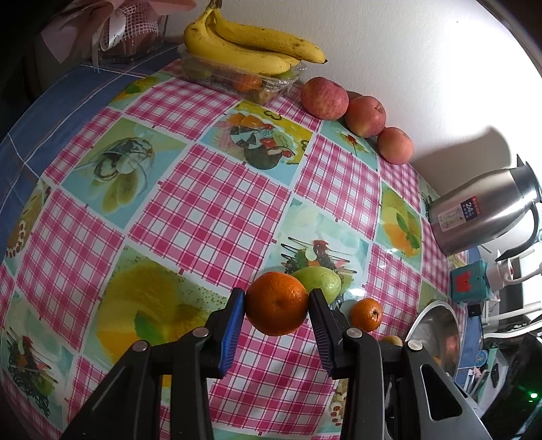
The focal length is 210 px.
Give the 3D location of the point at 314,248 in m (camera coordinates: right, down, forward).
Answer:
(0.042, 0.011, 0.217)

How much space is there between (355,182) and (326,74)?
0.22 meters

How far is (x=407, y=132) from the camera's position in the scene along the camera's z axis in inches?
12.61

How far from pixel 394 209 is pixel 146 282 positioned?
1.116 ft

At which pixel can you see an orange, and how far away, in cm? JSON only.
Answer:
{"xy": [276, 304], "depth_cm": 10.7}

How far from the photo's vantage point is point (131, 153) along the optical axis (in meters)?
0.17

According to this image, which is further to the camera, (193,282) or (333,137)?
(333,137)

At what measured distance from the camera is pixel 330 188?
25.0cm

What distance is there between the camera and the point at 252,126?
0.781 ft

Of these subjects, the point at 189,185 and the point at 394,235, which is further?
the point at 394,235

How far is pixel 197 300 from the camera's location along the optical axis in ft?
0.53

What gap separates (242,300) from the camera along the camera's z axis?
0.354 ft

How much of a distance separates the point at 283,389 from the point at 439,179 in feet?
1.72

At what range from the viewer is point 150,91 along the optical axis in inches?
8.02

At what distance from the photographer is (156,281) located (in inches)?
6.05

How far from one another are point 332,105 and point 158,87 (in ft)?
0.87

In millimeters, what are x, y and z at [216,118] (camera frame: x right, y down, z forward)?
(-73, -151, 224)

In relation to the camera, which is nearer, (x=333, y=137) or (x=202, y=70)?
(x=202, y=70)
